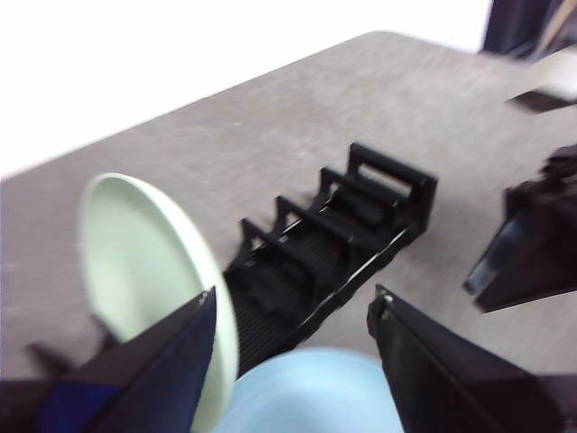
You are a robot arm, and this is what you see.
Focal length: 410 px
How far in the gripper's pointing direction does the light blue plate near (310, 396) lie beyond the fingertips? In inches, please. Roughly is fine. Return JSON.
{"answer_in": 7}
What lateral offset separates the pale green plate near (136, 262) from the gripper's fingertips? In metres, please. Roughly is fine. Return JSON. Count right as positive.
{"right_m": -0.14}
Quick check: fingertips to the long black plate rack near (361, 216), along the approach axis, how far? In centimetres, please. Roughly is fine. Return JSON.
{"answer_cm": 33}
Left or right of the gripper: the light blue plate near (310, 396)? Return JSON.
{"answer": "right"}
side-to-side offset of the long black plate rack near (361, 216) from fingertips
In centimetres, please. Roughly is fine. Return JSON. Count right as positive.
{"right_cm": 8}
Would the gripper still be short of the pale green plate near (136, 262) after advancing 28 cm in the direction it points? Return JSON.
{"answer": false}
